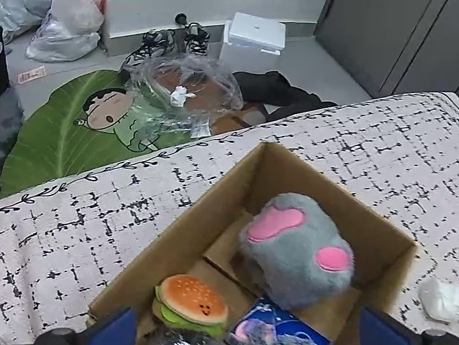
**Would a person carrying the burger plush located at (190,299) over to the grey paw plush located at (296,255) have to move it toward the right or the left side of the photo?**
right

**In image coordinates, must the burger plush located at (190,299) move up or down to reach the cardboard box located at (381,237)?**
up

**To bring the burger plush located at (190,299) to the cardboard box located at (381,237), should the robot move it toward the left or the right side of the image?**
right

